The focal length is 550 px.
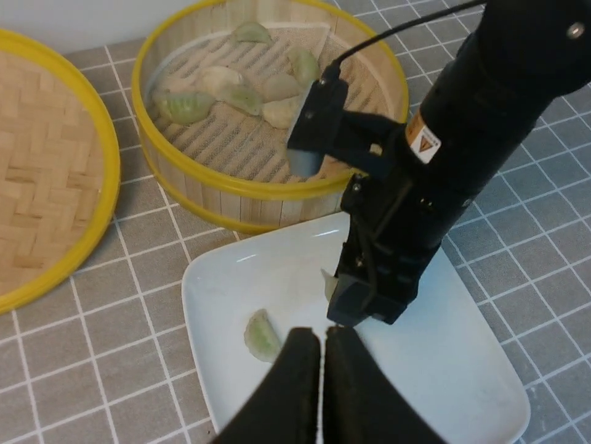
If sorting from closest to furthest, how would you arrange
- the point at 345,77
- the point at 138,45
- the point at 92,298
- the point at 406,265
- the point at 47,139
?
the point at 406,265 < the point at 92,298 < the point at 47,139 < the point at 345,77 < the point at 138,45

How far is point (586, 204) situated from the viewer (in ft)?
1.877

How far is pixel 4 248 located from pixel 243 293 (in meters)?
0.201

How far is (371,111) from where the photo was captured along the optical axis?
0.571 m

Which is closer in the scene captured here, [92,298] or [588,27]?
[588,27]

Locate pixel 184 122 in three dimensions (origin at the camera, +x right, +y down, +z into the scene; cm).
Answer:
(-10.5, -9.4, 53.3)

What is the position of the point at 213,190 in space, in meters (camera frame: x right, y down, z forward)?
(-0.069, -0.026, 0.468)

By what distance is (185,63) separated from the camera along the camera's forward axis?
0.581 m

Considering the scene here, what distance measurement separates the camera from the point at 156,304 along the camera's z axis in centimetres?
46.7

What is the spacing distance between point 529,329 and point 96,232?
1.267 feet

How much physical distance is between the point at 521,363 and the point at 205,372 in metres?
0.266

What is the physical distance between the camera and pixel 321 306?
473 mm

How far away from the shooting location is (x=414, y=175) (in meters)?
0.323

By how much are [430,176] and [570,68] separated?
0.304 feet

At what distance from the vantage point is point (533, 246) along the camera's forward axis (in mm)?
537

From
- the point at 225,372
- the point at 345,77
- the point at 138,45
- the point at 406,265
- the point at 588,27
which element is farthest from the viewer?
the point at 138,45

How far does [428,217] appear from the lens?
330mm

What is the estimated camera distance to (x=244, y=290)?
0.473 metres

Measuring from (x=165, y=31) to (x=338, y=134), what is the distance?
1.013ft

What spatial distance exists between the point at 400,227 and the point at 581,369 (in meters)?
0.261

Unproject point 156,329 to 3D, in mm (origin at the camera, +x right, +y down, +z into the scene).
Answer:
(-113, 87, 455)

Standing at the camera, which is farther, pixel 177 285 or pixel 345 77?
pixel 345 77

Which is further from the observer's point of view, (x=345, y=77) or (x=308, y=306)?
(x=345, y=77)
